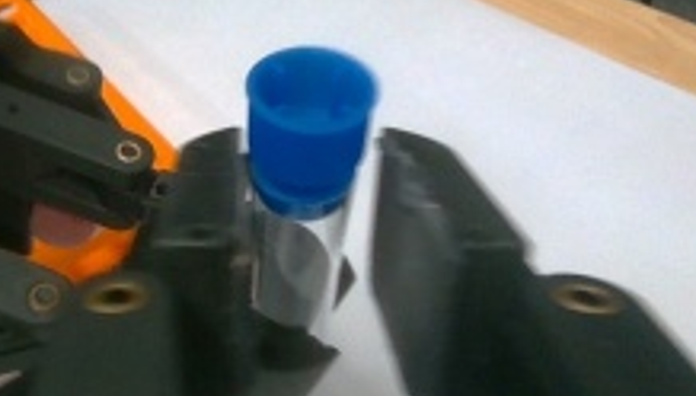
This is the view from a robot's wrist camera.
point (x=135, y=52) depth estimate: 437 millimetres
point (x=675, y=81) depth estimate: 442 millimetres
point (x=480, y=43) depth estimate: 437 millimetres
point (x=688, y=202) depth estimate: 346 millimetres
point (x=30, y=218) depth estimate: 164 millimetres
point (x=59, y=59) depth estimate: 146 millimetres
